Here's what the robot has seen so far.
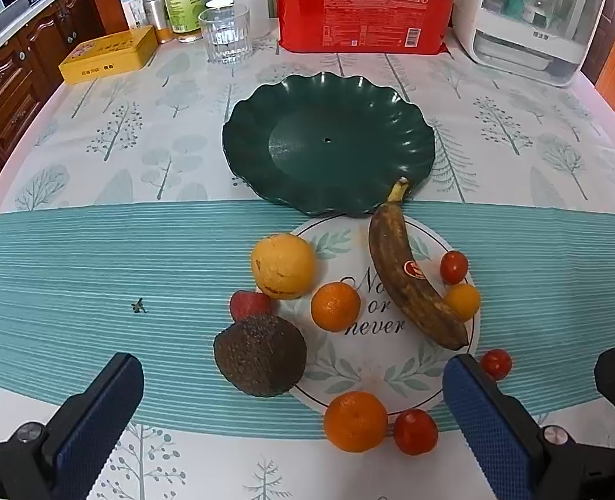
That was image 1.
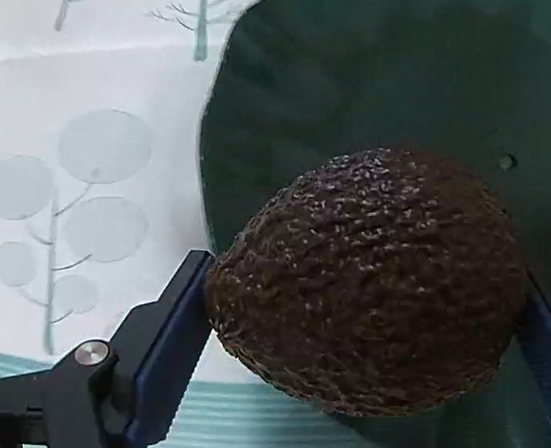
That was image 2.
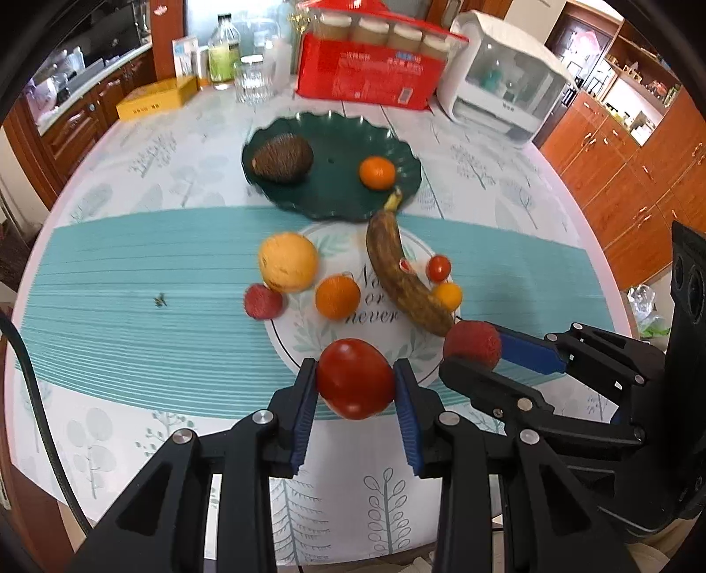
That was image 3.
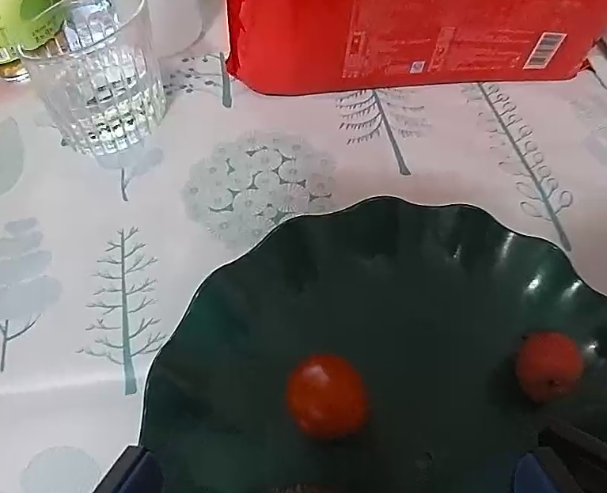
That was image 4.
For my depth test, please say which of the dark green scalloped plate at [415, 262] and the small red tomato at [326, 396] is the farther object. the dark green scalloped plate
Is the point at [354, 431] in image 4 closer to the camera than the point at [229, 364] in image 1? yes
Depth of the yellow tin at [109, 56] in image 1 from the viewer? approx. 0.499 m
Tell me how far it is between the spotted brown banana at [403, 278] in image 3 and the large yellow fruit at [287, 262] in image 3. approx. 0.103 m
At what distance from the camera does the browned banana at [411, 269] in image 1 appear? approx. 0.285 m
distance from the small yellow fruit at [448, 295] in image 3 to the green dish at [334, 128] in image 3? approx. 0.314 m
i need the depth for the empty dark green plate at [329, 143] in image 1 approx. 0.400 m
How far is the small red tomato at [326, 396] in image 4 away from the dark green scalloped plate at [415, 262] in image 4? approx. 0.087 m
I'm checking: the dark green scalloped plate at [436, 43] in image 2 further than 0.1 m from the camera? yes
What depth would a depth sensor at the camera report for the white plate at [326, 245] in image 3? approx. 0.284 m
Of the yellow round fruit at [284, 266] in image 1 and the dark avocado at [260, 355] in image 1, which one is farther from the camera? the yellow round fruit
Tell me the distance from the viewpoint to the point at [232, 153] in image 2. approx. 0.165 m
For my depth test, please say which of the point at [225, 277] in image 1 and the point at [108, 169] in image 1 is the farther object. the point at [108, 169] in image 1
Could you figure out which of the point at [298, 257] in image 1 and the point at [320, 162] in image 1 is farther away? the point at [320, 162] in image 1
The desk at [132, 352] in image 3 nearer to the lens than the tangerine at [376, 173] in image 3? yes
